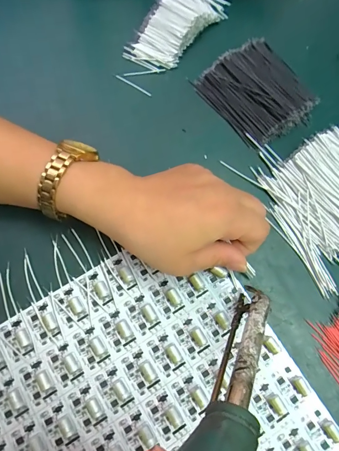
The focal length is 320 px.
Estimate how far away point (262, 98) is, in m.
0.29
